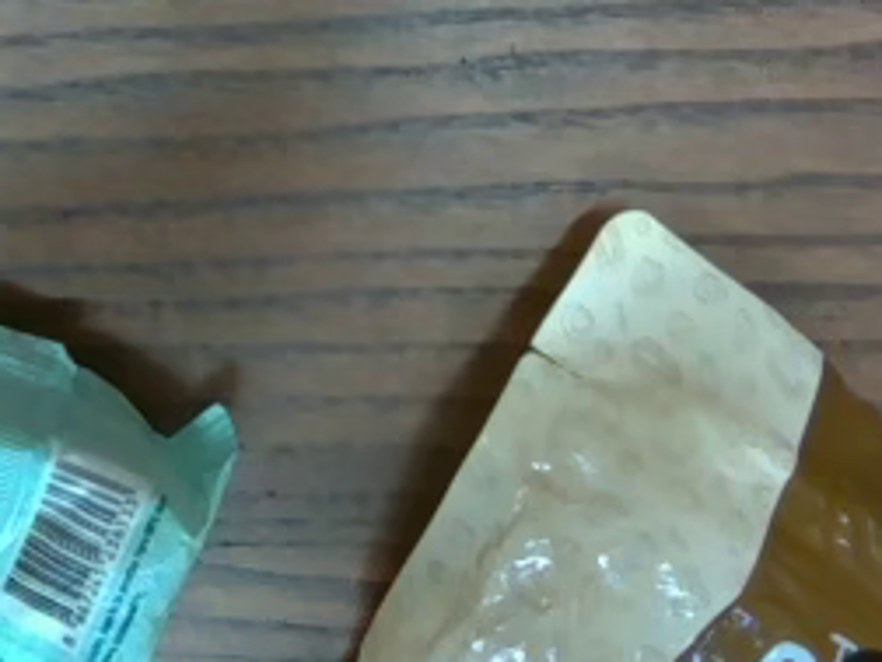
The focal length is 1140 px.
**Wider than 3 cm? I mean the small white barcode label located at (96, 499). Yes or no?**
no

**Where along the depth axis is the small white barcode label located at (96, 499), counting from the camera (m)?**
~0.168 m

